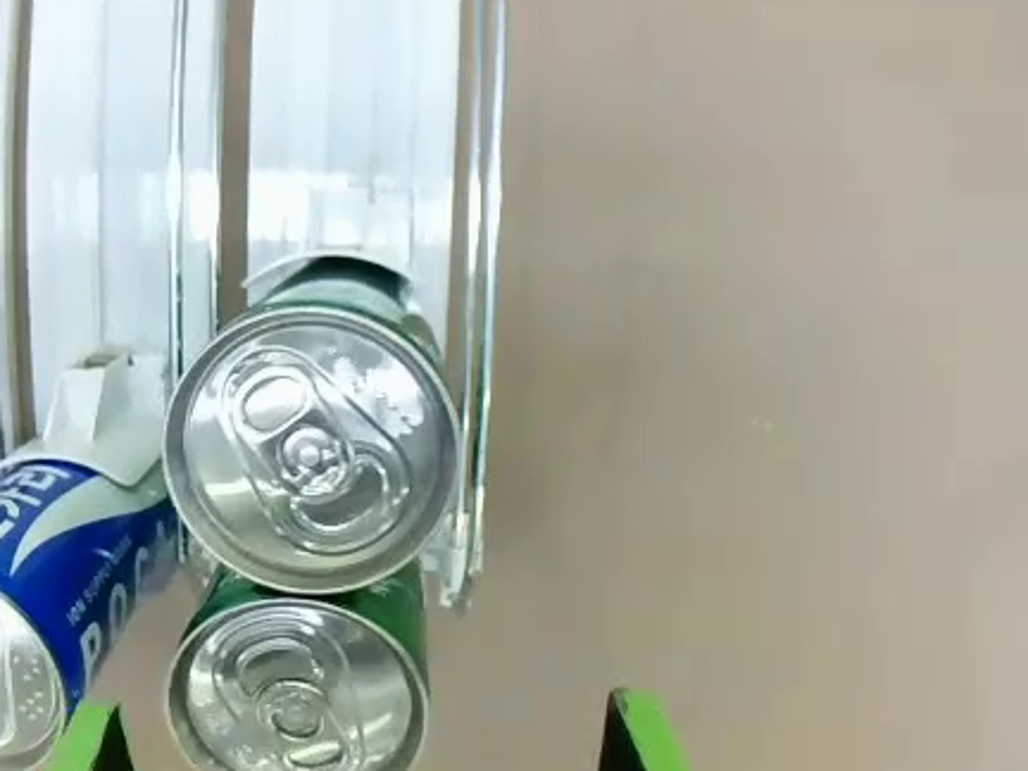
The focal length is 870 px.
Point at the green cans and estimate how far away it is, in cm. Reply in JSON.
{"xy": [315, 446], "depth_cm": 14.4}
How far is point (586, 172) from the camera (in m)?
0.266
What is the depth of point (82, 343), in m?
0.275
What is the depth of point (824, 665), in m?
0.317
